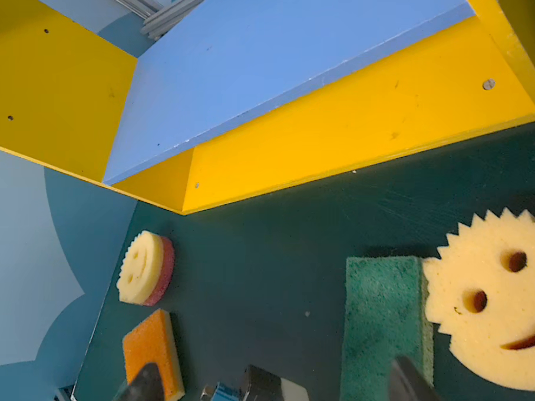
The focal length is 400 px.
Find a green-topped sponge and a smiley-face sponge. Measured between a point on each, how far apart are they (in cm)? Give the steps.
Green-topped sponge: at (387, 328), depth ≈ 31.1 cm
Smiley-face sponge: at (525, 304), depth ≈ 23.9 cm
Difference in the image plane ≈ 7.5 cm
Depth difference = 31.1 − 23.9 = 7.2 cm
Total distance = √(difference in the image plane² + depth difference²) = √(7.5² + 7.2²) = 10.4 cm
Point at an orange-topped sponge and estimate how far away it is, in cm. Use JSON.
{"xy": [148, 343], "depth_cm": 53.5}
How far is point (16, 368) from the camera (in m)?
0.713
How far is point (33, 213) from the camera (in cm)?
73.3
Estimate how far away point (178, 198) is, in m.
0.627
